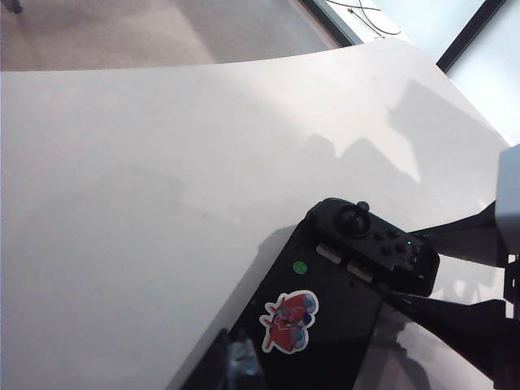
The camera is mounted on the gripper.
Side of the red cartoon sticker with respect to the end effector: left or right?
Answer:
Right
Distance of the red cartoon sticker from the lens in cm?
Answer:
Approximately 23.7 centimetres
